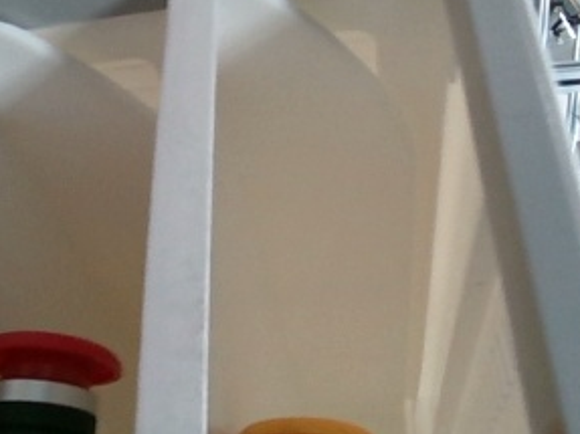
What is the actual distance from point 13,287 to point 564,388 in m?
0.150

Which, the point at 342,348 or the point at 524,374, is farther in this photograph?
the point at 342,348

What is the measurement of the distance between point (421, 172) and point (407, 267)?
5.3 cm

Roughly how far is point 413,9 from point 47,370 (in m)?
0.130

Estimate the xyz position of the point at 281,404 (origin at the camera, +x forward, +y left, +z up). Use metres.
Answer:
(0.300, 0.004, -0.072)

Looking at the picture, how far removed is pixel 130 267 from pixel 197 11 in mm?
105

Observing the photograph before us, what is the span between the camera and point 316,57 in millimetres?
201

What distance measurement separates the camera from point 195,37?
0.177m

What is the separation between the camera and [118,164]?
231mm

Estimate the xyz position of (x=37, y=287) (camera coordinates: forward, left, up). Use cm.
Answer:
(22.7, 7.5, -2.1)

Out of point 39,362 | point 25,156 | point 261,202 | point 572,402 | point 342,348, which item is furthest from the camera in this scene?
point 342,348

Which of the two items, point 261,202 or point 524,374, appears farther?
point 261,202

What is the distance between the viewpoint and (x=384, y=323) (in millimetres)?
306

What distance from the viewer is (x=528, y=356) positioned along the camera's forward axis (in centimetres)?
13.0

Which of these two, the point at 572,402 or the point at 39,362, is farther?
the point at 39,362

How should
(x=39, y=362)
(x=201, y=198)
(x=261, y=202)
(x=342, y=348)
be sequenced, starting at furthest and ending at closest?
1. (x=342, y=348)
2. (x=261, y=202)
3. (x=39, y=362)
4. (x=201, y=198)

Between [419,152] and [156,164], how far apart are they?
0.094 meters

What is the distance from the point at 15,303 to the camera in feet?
0.703

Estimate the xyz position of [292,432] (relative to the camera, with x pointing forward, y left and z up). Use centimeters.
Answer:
(21.0, 0.0, -5.8)

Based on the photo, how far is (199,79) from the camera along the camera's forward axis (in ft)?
0.562

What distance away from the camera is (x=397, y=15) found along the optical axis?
7.80 inches

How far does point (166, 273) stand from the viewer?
0.147 metres

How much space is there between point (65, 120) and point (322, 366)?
152 mm
